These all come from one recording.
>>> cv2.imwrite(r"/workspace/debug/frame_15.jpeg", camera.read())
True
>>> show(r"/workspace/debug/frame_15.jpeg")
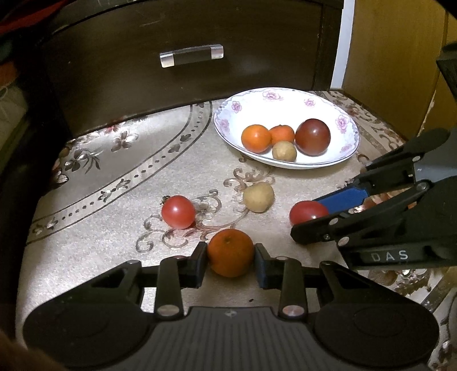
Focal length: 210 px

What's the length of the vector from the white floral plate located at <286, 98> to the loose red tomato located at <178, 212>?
approx. 23.9 cm
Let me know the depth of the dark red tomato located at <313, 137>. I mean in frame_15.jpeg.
approx. 20.7 cm
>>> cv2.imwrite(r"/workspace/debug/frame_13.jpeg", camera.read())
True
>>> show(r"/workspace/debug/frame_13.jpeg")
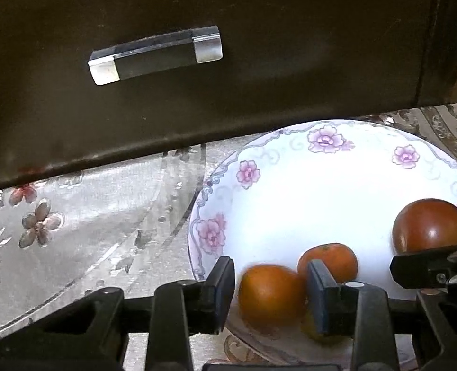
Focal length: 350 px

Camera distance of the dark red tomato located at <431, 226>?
approx. 14.6 cm
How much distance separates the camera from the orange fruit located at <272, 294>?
approx. 14.7 cm
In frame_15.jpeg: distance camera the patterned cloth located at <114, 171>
approx. 23.3 cm
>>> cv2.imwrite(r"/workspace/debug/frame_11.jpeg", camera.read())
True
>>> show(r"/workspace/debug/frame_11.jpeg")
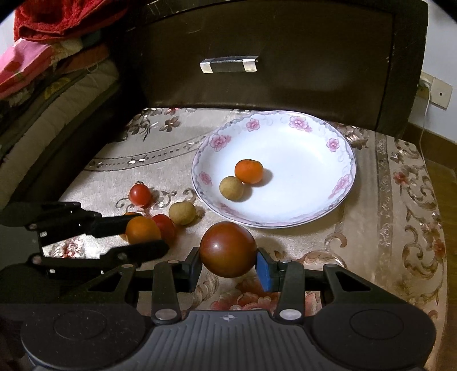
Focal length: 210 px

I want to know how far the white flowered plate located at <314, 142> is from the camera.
approx. 24.4 cm
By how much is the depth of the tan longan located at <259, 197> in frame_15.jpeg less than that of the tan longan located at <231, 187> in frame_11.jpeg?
3.2 cm
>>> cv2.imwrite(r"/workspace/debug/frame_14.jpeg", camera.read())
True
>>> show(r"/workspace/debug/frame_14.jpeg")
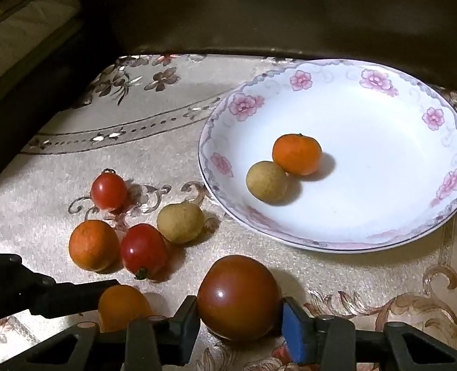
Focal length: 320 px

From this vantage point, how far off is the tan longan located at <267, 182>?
approx. 18.4 cm
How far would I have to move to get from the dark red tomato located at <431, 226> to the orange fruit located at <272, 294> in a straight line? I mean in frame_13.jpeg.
approx. 8.1 cm
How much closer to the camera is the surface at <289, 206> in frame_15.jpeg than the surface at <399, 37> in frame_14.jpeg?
3.6 cm
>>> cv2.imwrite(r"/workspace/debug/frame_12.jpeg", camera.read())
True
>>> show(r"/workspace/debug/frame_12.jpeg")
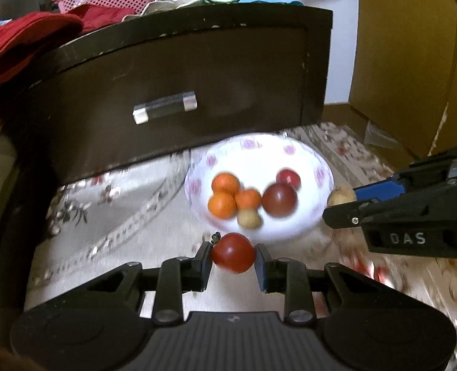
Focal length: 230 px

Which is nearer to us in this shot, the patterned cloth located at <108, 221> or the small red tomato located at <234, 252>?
the small red tomato
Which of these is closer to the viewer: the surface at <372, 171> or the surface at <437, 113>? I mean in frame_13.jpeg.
the surface at <372, 171>
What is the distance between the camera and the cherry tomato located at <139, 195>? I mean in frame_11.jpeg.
approx. 24.4 cm
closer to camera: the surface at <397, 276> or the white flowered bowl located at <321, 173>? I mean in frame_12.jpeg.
the surface at <397, 276>
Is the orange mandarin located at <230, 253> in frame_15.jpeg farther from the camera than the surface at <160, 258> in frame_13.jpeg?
no
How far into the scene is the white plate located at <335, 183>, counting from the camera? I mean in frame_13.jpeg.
approx. 23.4 cm
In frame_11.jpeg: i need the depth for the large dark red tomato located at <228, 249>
approx. 12.5 cm
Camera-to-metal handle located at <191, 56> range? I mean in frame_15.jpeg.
approx. 24.1 cm
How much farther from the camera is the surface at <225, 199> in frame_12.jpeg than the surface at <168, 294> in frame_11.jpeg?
17.7 cm
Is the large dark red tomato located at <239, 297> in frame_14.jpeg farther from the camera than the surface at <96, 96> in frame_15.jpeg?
no
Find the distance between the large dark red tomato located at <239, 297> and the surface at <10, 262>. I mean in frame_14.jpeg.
approx. 13.0 cm
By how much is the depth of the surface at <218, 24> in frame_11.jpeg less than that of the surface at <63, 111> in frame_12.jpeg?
3.6 cm
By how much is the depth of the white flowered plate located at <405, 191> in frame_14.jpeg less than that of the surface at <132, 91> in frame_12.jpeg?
9.7 cm
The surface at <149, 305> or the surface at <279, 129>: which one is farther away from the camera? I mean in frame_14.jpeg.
the surface at <279, 129>
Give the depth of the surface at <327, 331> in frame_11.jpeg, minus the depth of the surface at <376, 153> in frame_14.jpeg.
-16.1 cm
